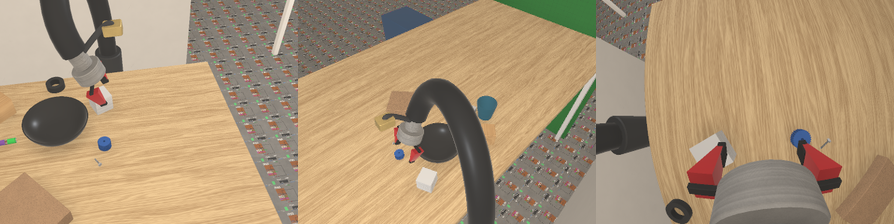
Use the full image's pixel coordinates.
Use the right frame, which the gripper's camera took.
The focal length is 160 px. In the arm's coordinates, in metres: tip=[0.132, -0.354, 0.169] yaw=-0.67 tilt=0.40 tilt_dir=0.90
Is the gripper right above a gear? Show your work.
Gear: at (799, 135)
Going straight down, the gripper lands at: (758, 134)
Offset right in the picture ≈ 0.069 m
Offset up in the picture ≈ -0.003 m
Picture right, in the arm's axes = (cos(yaw), sin(yaw)) = (cos(-0.67), sin(-0.67)) = (0.784, -0.621)
Picture up, in the arm's axes = (-sin(yaw), cos(yaw)) = (0.621, 0.784)
Move = offset right × picture right + offset up × picture up = 0.069 × (0.784, -0.621) + (-0.003) × (0.621, 0.784) = (0.052, -0.045) m
Goal = tip + move = (0.132, -0.354) + (0.052, -0.045) = (0.184, -0.399) m
Length of the move = √(0.052² + (-0.045)²) = 0.069 m
Lined up (within 0.02 m)? 0.069 ≥ 0.02, so no
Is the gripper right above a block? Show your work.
Block: at (711, 143)
Going straight down, the gripper lands at: (758, 134)
Offset right in the picture ≈ -0.071 m
Offset up in the picture ≈ -0.009 m
Picture right, in the arm's axes = (cos(yaw), sin(yaw)) = (cos(-0.67), sin(-0.67)) = (0.784, -0.621)
Picture up, in the arm's axes = (-sin(yaw), cos(yaw)) = (0.621, 0.784)
Move = offset right × picture right + offset up × picture up = -0.071 × (0.784, -0.621) + (-0.009) × (0.621, 0.784) = (-0.061, 0.037) m
Goal = tip + move = (0.132, -0.354) + (-0.061, 0.037) = (0.071, -0.317) m
Length of the move = √((-0.061)² + 0.037²) = 0.071 m
Lined up (within 0.02 m)? 0.071 ≥ 0.02, so no
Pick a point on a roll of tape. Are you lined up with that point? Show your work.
Roll of tape: at (676, 214)
Going straight down, the gripper lands at: (758, 134)
Offset right in the picture ≈ -0.179 m
Offset up in the picture ≈ -0.186 m
Picture right, in the arm's axes = (cos(yaw), sin(yaw)) = (cos(-0.67), sin(-0.67)) = (0.784, -0.621)
Picture up, in the arm's axes = (-sin(yaw), cos(yaw)) = (0.621, 0.784)
Move = offset right × picture right + offset up × picture up = -0.179 × (0.784, -0.621) + (-0.186) × (0.621, 0.784) = (-0.256, -0.035) m
Goal = tip + move = (0.132, -0.354) + (-0.256, -0.035) = (-0.124, -0.389) m
Length of the move = √((-0.256)² + (-0.035)²) = 0.258 m
Lined up (within 0.02 m)? 0.258 ≥ 0.02, so no
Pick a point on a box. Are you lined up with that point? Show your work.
Box: at (871, 194)
Going straight down, the gripper lands at: (758, 134)
Offset right in the picture ≈ 0.240 m
Offset up in the picture ≈ -0.147 m
Picture right, in the arm's axes = (cos(yaw), sin(yaw)) = (cos(-0.67), sin(-0.67)) = (0.784, -0.621)
Picture up, in the arm's axes = (-sin(yaw), cos(yaw)) = (0.621, 0.784)
Move = offset right × picture right + offset up × picture up = 0.240 × (0.784, -0.621) + (-0.147) × (0.621, 0.784) = (0.097, -0.264) m
Goal = tip + move = (0.132, -0.354) + (0.097, -0.264) = (0.229, -0.618) m
Length of the move = √(0.097² + (-0.264)²) = 0.281 m
Lined up (within 0.02 m)? 0.281 ≥ 0.02, so no
